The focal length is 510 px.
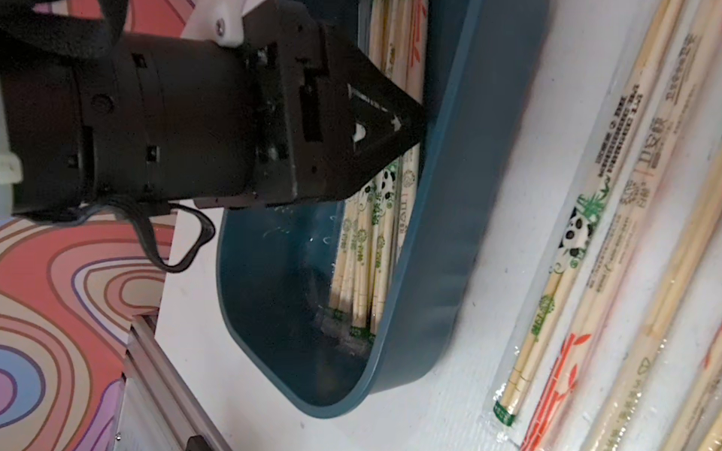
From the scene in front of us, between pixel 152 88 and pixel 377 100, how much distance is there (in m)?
0.095

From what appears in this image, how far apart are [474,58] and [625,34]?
0.228 ft

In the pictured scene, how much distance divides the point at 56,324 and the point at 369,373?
47.9 centimetres

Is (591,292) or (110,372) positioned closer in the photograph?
(591,292)

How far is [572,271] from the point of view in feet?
0.696

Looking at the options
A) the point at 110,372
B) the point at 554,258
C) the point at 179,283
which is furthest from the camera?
the point at 110,372

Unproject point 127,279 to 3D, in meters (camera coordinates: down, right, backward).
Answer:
(0.061, -0.259, -0.607)

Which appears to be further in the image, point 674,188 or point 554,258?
point 554,258

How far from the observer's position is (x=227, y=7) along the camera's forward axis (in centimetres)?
20.5

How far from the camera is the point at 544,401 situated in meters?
0.210

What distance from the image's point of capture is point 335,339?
31.7 cm

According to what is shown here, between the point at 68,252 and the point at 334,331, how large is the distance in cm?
37.6

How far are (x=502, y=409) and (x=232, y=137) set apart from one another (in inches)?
6.35

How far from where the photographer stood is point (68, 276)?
1.879ft

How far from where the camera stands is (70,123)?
171 mm

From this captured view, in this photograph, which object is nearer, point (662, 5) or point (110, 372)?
point (662, 5)

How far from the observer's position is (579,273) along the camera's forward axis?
211 mm

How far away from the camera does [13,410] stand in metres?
0.574

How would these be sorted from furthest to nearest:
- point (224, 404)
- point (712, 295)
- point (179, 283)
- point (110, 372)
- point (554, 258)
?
point (110, 372) > point (179, 283) > point (224, 404) > point (554, 258) > point (712, 295)

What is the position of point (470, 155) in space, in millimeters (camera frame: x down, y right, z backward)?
(-28, 49, -220)

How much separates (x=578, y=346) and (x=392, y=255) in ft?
0.398

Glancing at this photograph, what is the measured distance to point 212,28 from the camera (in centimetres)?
20.9

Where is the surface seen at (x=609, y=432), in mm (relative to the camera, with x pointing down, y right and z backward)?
(76, 98, -183)
